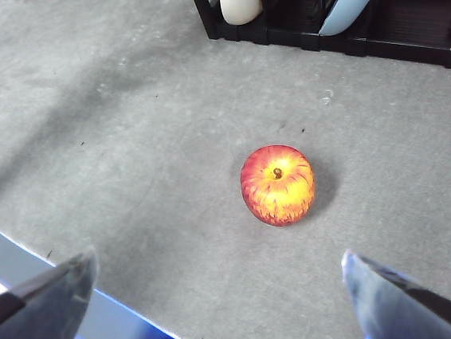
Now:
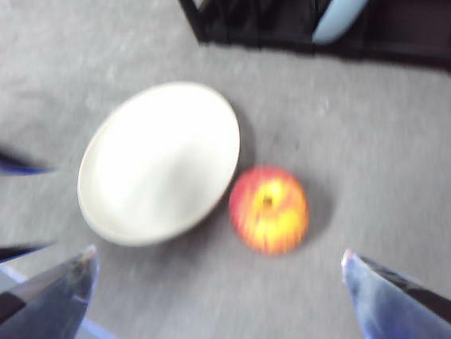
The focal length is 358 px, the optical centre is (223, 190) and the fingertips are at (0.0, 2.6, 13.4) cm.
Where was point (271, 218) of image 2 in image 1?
[281, 189]
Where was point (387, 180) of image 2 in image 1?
[388, 160]
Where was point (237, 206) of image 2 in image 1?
[249, 177]
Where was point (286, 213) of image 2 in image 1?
[294, 184]
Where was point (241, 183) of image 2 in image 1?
[252, 157]
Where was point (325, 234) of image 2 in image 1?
[329, 207]
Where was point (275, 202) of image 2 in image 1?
[284, 174]
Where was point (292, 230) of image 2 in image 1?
[299, 201]
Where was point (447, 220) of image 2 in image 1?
[443, 197]
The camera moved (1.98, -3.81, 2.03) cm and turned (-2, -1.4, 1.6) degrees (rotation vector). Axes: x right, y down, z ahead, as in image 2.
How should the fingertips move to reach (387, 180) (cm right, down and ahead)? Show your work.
In image 1: (388, 160)
Lens distortion: small
Without the rotation = (388, 160) rotated by (2, 1.4, -1.6) degrees = (398, 142)
Disparity in y = 142 - 180 = -38 px
Pixels from centre = 142 - 190 = -48 px
Depth = (focal length * move down - pixels from centre * move ahead) / disparity = (358 * (-3.81) - (-48) * 2.03) / (-38) = (-1363.98 - (-97.44)) / (-38) = -1266.54 / (-38) = 33.3 cm
Right of the camera = (x - centre x) * depth / focal length = (387 - 223) * 33.3 / 358 = 15.3 cm
Down from the camera = (y - centre y) * depth / focal length = (180 - 190) * 33.3 / 358 = -0.9 cm
Offset = (right, down, depth) - fingertips = (15.3, -0.9, 33.3) - (0.0, 2.6, 13.4) = (15.3, -3.5, 19.9) cm
Is that point where the fingertips would close? no
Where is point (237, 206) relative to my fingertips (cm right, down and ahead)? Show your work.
In image 1: (249, 177)
Lens distortion: small
Without the rotation = (249, 177) rotated by (2, 1.4, -1.6) degrees = (257, 164)
Disparity in y = 164 - 206 = -42 px
Pixels from centre = 164 - 190 = -26 px
Depth = (focal length * move down - pixels from centre * move ahead) / disparity = (358 * (-3.81) - (-26) * 2.03) / (-42) = (-1363.98 - (-52.78)) / (-42) = -1311.2 / (-42) = 31.2 cm
Right of the camera = (x - centre x) * depth / focal length = (237 - 223) * 31.2 / 358 = 1.2 cm
Down from the camera = (y - centre y) * depth / focal length = (206 - 190) * 31.2 / 358 = 1.4 cm
Offset = (right, down, depth) - fingertips = (1.2, 1.4, 31.2) - (0.0, 2.6, 13.4) = (1.2, -1.2, 17.8) cm
Is that point where the fingertips would close? no
